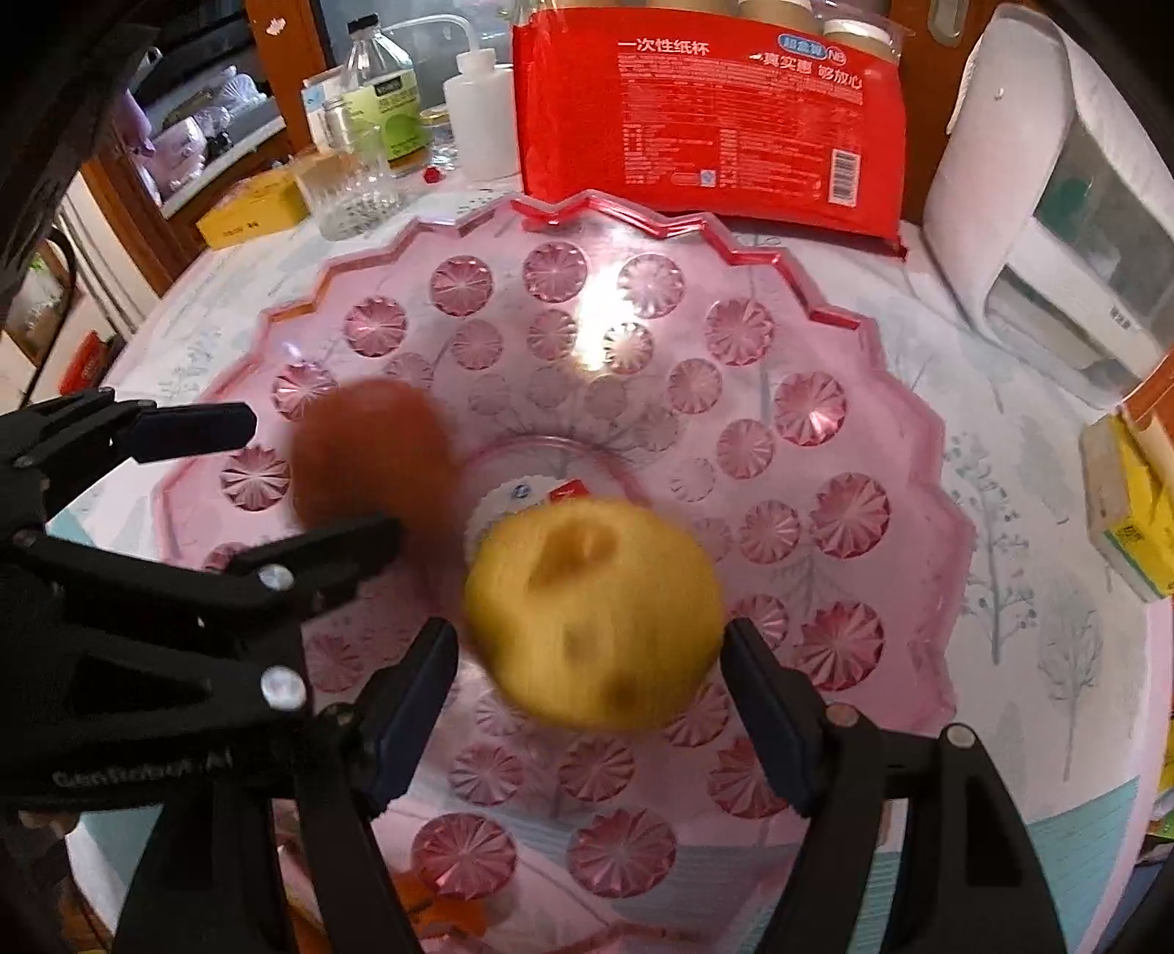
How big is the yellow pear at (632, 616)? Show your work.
Actual size ~ 6.3 cm
Endpoints: (465, 602), (723, 624)
Apparent size = sqrt((723 - 465)**2 + (624 - 602)**2) = 259 px
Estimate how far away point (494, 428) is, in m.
0.193
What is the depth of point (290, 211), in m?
0.305
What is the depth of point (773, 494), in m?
0.154
